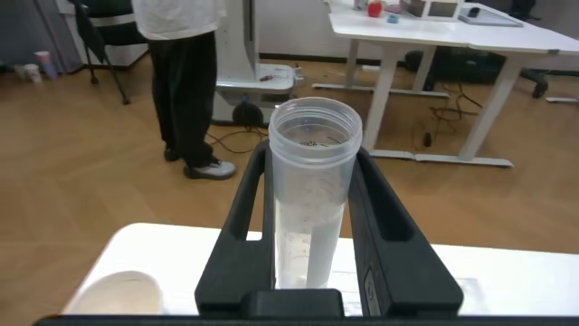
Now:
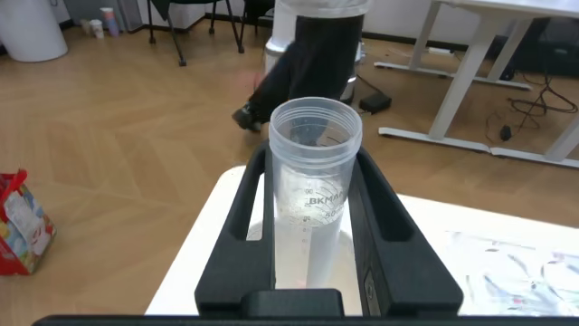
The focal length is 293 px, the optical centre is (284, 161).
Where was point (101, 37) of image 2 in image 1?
[39, 81]
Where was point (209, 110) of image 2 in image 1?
[154, 147]
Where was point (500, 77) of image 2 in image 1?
[423, 88]
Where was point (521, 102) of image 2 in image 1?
[443, 110]
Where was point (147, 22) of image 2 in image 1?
[86, 62]
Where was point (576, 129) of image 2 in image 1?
[476, 132]
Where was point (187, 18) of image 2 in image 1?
[129, 55]
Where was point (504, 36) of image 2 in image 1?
[419, 51]
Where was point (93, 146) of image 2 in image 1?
[33, 196]
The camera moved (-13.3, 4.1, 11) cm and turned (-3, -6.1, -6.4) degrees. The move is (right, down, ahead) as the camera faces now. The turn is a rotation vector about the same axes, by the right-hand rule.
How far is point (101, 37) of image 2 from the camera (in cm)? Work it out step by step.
In image 1: (39, 81)
Lens distortion: small
Without the rotation = (39, 81) rotated by (3, 6.1, 6.4) degrees = (94, 47)
Shift in y = 47 - 37 = 10 px
Pixels from centre = 47 - 161 = -114 px
Depth = (focal length * move down - pixels from centre * move ahead) / shift = (293 * 4.1 - (-114) * 11) / 10 = (1201.3 - (-1254)) / 10 = 2455.3 / 10 = 245.5 cm
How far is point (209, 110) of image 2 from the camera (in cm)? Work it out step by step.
In image 1: (154, 147)
Lens distortion: small
Without the rotation = (154, 147) rotated by (3, 6.1, 6.4) degrees = (192, 120)
Shift in x = 192 - 209 = -17 px
Pixels from centre = 192 - 284 = -92 px
Depth = (focal length * move right - pixels from centre * move ahead) / shift = (293 * (-13.3) - (-92) * 11) / (-17) = (-3896.9 - (-1012)) / (-17) = -2884.9 / (-17) = 169.7 cm
